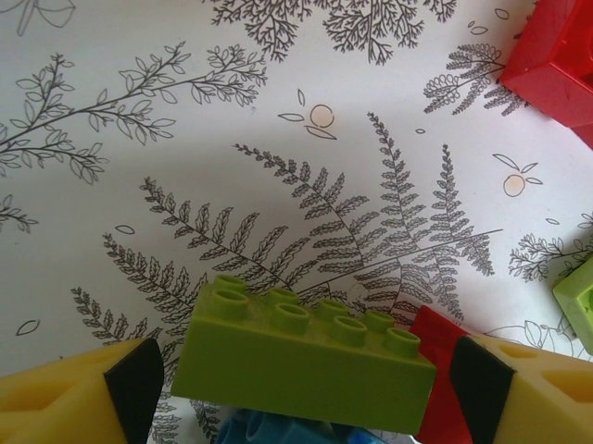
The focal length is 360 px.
If you packed items into a bag while scanning the picture left to right, would the red brick @ (447, 399) go in after the blue brick @ (270, 430)?
Yes.
To shrink the gap between the blue brick @ (270, 430) and the red brick @ (447, 399), which way in the picture should the blue brick @ (270, 430) be slid, left or right?
Right.
If a horizontal line sweeps down the photo from its top edge, which would it touch first, the lime green brick @ (301, 355) or the blue brick @ (270, 430)?
The lime green brick.
